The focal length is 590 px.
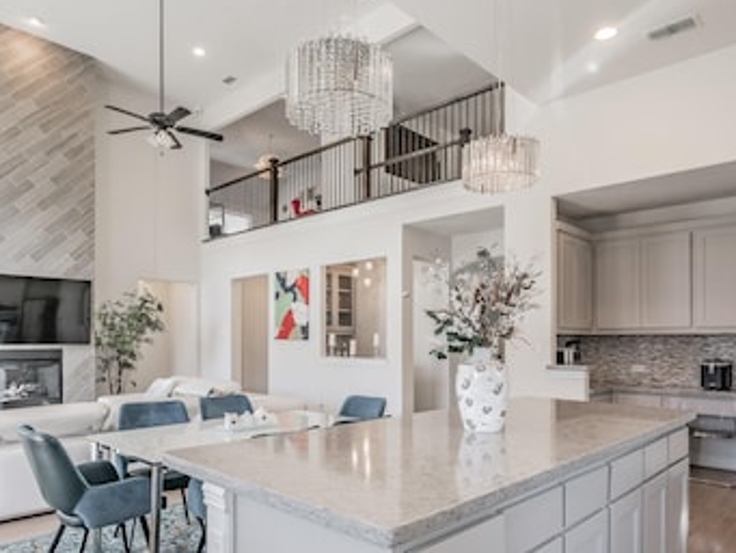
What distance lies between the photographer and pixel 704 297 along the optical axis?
542 cm

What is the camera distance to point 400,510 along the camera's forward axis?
4.07 feet

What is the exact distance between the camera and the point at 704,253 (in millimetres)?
5469

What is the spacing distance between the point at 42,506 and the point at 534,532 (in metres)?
3.88

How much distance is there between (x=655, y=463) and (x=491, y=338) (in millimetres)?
946

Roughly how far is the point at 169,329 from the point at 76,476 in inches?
308

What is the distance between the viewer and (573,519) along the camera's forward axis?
181cm

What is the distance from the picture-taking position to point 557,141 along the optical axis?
5468 mm

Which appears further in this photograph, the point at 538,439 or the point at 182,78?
the point at 182,78

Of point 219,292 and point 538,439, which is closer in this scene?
point 538,439

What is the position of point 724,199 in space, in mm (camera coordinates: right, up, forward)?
(3281, 671, 5589)

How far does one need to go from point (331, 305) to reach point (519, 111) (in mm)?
3489

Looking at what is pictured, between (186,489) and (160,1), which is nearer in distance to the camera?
(186,489)

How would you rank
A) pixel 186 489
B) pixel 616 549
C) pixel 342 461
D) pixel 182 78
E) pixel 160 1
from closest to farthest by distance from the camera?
1. pixel 342 461
2. pixel 616 549
3. pixel 186 489
4. pixel 160 1
5. pixel 182 78

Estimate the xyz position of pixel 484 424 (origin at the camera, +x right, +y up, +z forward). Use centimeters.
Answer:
(48, -62, 236)

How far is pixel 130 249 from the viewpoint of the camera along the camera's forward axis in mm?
8980

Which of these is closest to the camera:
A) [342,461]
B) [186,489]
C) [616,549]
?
[342,461]

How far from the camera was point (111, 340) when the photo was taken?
819 cm

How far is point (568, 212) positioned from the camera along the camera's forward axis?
6.03 m

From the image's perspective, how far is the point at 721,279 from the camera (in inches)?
210

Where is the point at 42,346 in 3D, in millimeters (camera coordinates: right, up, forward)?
(-4245, -941, 7521)

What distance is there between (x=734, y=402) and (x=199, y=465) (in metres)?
5.02

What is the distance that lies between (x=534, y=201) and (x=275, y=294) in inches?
169
